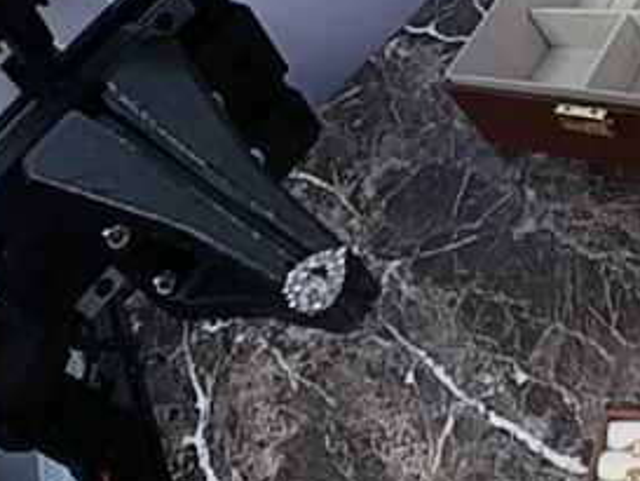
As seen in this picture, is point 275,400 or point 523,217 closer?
point 523,217

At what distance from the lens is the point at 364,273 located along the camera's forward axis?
0.513 feet

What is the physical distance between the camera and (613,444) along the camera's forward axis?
0.320 m

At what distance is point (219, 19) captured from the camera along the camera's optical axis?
213mm

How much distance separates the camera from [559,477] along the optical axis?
0.349 metres

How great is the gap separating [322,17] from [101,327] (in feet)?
1.137

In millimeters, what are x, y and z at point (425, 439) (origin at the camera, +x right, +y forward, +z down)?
(56, 415, 106)

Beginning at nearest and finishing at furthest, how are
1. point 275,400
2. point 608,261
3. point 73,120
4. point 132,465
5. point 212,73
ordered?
point 73,120
point 212,73
point 608,261
point 275,400
point 132,465

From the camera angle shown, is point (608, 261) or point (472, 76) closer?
point (608, 261)

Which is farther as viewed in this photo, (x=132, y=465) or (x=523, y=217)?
(x=132, y=465)

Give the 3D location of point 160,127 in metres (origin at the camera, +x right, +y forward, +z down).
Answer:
(-0.035, 0.171, -0.024)

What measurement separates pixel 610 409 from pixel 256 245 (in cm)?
25.7

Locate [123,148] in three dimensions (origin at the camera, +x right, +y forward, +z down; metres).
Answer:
(-0.043, 0.172, -0.020)

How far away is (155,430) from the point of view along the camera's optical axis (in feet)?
1.885

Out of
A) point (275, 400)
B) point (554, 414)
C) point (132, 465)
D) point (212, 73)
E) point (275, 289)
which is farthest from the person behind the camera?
point (132, 465)

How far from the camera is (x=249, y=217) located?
6.36 inches

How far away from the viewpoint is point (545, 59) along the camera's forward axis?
516mm

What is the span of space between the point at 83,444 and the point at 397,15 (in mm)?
472

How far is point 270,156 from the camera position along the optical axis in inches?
8.94

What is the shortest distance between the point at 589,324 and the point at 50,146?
0.297 m

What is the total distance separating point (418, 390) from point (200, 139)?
30.0 centimetres

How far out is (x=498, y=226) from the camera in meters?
0.470

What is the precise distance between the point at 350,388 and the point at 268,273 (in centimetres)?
33.1
